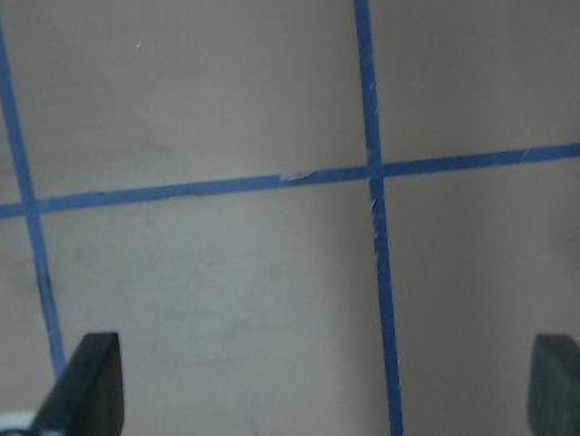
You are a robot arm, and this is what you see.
Input: What's the depth to point column 573, row 401, in inches? A rough figure will do.
Output: 5
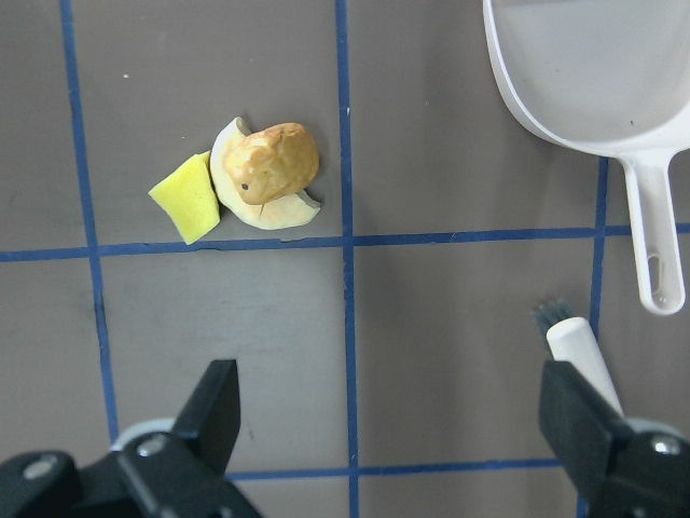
Input: What's the depth to point column 106, row 243, in inches? A rough figure will do.
Output: 18
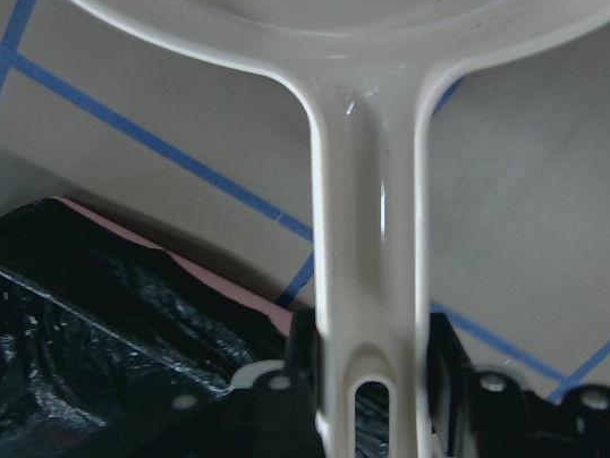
Input: What's the depth to point column 141, row 248, in inches? A rough figure will do.
Output: 14
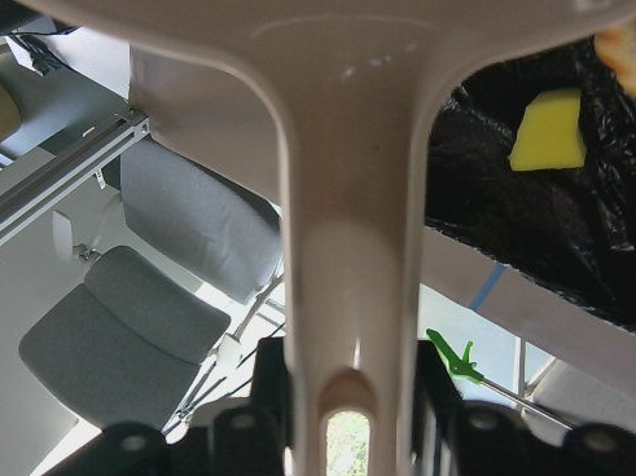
Input: What's the depth to point column 149, row 463, in inches? A rough figure will do.
Output: 4
